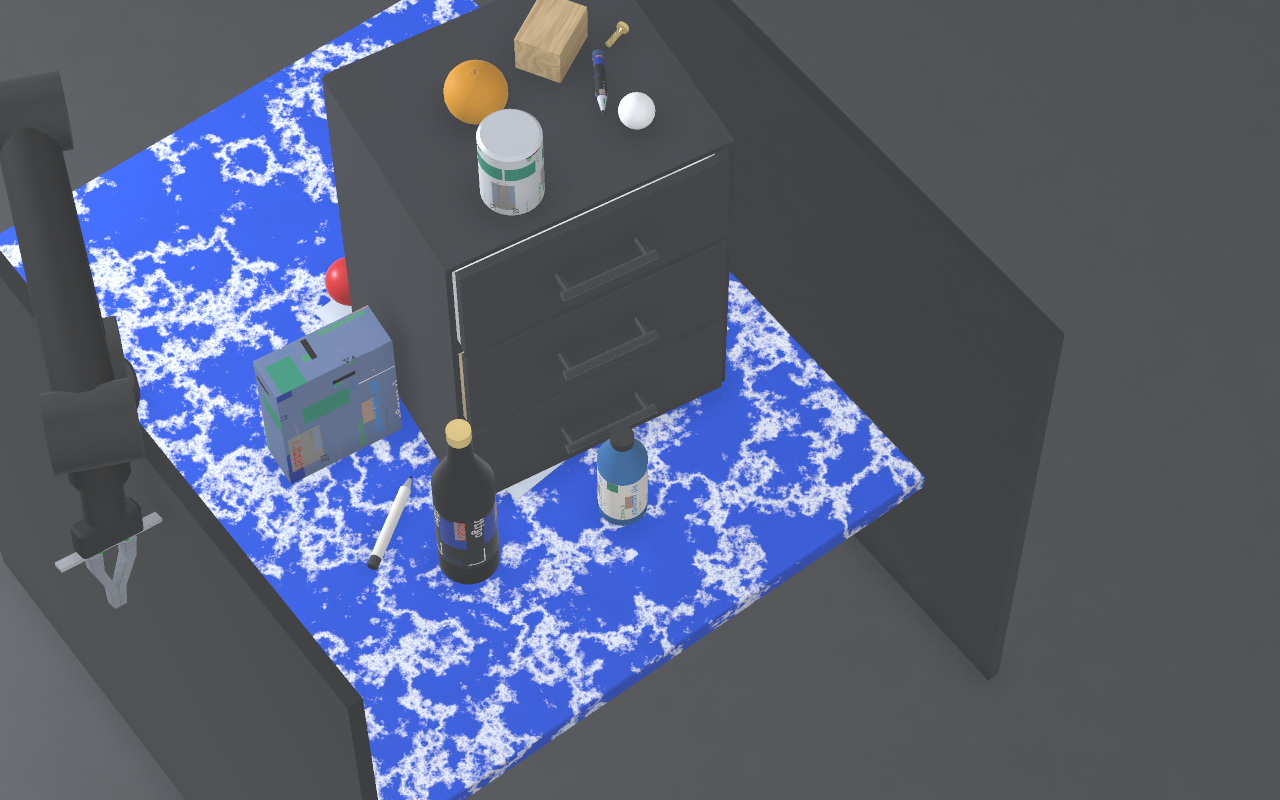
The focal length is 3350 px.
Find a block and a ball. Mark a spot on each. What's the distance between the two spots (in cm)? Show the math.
Block: pixel (551, 38), depth ≈ 387.4 cm
Ball: pixel (636, 110), depth ≈ 383.8 cm
Offset across the image ≈ 13.1 cm
Depth offset = 387.4 - 383.8 = 3.6 cm
Straight-line distance = sqrt(offset across the image^2 + depth offset^2) = sqrt(13.1^2 + 3.6^2) = 13.6 cm
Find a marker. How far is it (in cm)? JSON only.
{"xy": [600, 78], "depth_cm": 389.5}
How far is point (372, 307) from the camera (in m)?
4.201
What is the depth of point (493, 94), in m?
3.828
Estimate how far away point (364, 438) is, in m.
4.226
